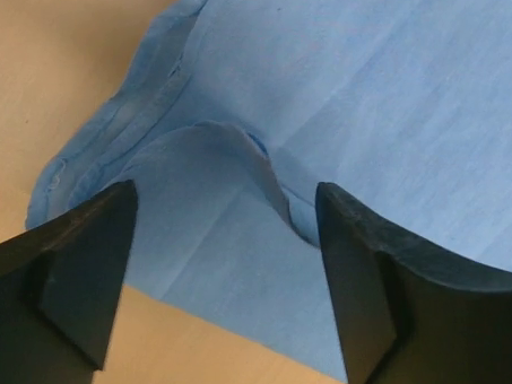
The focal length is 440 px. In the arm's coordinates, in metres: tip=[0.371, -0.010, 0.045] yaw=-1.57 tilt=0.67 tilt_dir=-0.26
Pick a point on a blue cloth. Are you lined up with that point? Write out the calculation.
Blue cloth: pixel (383, 29)
Where the gripper would land if lowered vertically: (215, 171)
Error right in the picture ≈ 0.065 m
Error up in the picture ≈ 0.053 m
Picture right, in the arm's axes = (cos(yaw), sin(yaw)) = (cos(-1.57), sin(-1.57)) = (0.001, -1.000)
Picture up, in the arm's axes = (-sin(yaw), cos(yaw)) = (1.000, 0.001)
Move = error right × picture right + error up × picture up = 0.065 × (0.001, -1.000) + 0.053 × (1.000, 0.001) = (0.053, -0.065) m
New position = tip + move = (0.371, -0.010) + (0.053, -0.065) = (0.424, -0.075) m
Distance to move = √(0.053² + (-0.065)²) = 0.084 m
Lined up (within 0.02 m)? 0.084 ≥ 0.02, so no
